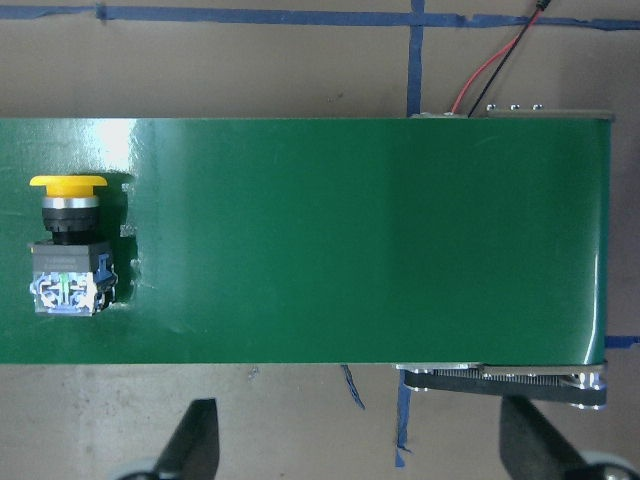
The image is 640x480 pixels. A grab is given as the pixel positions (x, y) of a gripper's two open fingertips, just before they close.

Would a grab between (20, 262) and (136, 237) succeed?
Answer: Yes

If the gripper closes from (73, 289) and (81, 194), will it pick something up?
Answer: No

